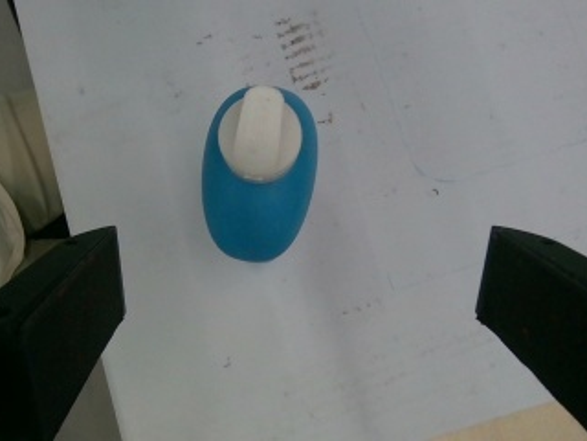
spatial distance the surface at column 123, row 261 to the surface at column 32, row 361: 294 millimetres.
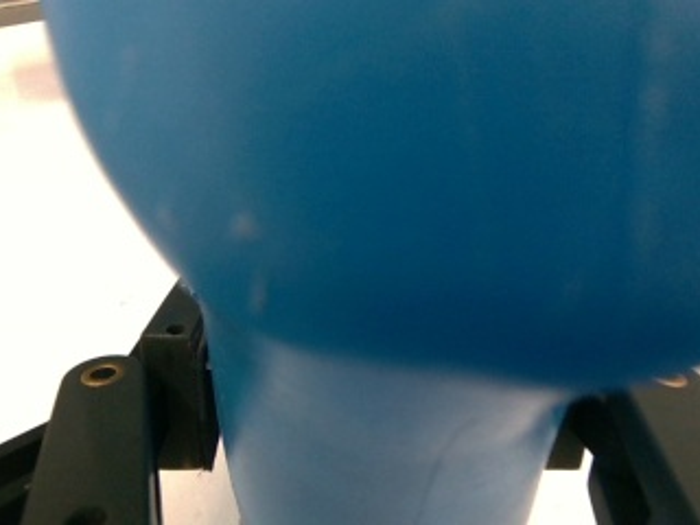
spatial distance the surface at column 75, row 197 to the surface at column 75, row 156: 48 millimetres.
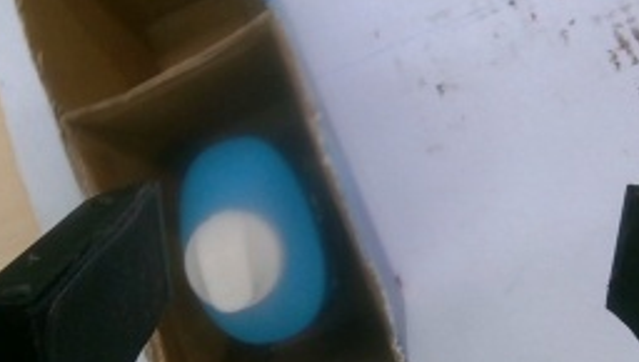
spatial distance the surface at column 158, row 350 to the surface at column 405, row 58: 242 millimetres.
